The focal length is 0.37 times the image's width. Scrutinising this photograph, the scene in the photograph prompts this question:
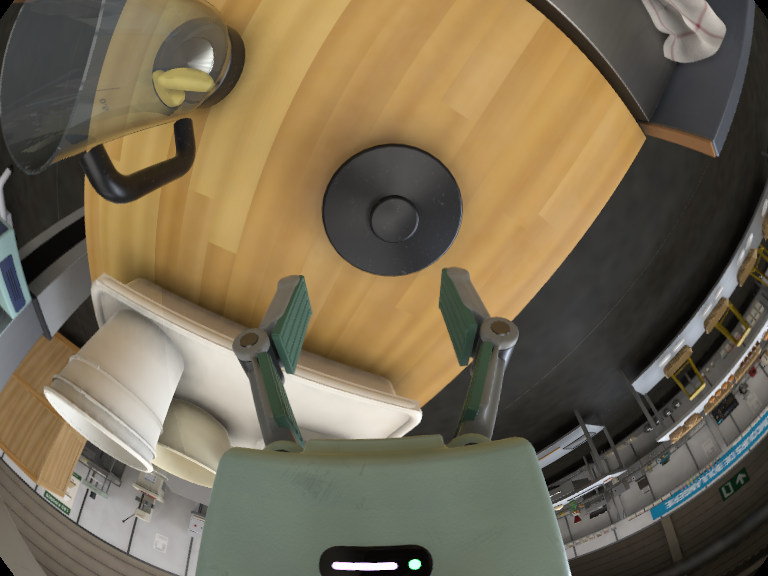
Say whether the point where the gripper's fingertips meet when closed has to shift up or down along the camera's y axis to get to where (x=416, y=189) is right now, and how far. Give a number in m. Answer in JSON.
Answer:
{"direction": "up", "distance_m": 0.103}

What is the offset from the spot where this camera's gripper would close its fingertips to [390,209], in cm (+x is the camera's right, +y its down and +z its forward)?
(1.1, -8.2, 12.6)

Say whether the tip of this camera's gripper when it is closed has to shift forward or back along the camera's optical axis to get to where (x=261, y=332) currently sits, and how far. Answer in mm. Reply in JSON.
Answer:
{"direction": "back", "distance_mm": 36}

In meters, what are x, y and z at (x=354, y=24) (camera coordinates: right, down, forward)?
(-0.028, -0.253, 0.186)

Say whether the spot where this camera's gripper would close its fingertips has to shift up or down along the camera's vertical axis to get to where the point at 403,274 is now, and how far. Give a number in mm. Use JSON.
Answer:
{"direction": "up", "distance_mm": 22}

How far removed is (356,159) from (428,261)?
135 mm

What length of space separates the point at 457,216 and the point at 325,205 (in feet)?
0.447

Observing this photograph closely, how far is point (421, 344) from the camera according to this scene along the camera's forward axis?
0.419 metres

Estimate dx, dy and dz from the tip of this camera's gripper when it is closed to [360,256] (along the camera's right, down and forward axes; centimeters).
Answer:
(-2.1, -4.1, 16.9)

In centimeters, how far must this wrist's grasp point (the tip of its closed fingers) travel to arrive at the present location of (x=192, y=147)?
19.3

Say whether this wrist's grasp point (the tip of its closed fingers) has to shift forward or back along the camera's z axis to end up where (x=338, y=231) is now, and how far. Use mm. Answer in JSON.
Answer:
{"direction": "forward", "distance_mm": 151}

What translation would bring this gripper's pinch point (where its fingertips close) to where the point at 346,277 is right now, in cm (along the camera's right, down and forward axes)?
(-4.2, -2.0, 21.2)

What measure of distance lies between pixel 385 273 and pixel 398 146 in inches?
5.50

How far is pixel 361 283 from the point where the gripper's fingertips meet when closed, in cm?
21.9

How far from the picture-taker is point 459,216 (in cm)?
28.2

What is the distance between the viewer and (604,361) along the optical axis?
199.2 cm

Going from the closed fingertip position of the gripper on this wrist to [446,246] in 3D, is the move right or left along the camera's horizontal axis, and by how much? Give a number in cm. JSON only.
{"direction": "right", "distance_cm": 7.3}

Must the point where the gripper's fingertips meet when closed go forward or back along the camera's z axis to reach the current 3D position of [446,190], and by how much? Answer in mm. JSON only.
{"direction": "forward", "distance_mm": 130}

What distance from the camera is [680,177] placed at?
102.8 cm

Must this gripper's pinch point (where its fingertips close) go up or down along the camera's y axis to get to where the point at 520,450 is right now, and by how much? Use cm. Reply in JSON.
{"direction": "down", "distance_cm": 2.7}
